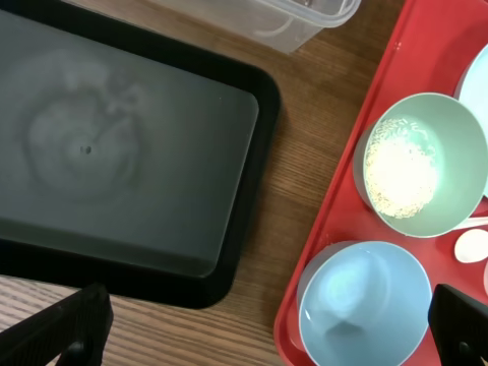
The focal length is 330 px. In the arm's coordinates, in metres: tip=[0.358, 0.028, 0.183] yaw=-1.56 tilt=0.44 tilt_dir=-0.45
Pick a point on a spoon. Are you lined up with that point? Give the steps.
Spoon: at (477, 244)
Going straight down, the gripper lands at: (225, 209)
Error right in the image ~ 0.255 m
Error up in the image ~ -0.040 m
Image right, in the arm's axes = (cos(yaw), sin(yaw)) = (cos(-1.56), sin(-1.56)) = (0.011, -1.000)
Image up, in the arm's axes = (-sin(yaw), cos(yaw)) = (1.000, 0.011)
Move = error right * image right + error up * image up = 0.255 * (0.011, -1.000) + (-0.040) * (1.000, 0.011) = (-0.037, -0.255) m
Goal = tip + move = (0.358, 0.028) + (-0.037, -0.255) = (0.321, -0.227) m
Length of the move = sqrt((-0.037)**2 + (-0.255)**2) = 0.258 m
Lined up (within 0.02 m)? 0.258 >= 0.02, so no
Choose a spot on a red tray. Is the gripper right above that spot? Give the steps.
Red tray: at (445, 29)
Going straight down, the gripper lands at: (225, 209)
Error right in the image ~ 0.210 m
Error up in the image ~ 0.172 m
Image right, in the arm's axes = (cos(yaw), sin(yaw)) = (cos(-1.56), sin(-1.56)) = (0.011, -1.000)
Image up, in the arm's axes = (-sin(yaw), cos(yaw)) = (1.000, 0.011)
Move = error right * image right + error up * image up = 0.210 * (0.011, -1.000) + 0.172 * (1.000, 0.011) = (0.174, -0.208) m
Goal = tip + move = (0.358, 0.028) + (0.174, -0.208) = (0.532, -0.180) m
Length of the move = sqrt(0.174**2 + (-0.208)**2) = 0.271 m
Lined up (within 0.02 m)? 0.271 >= 0.02, so no
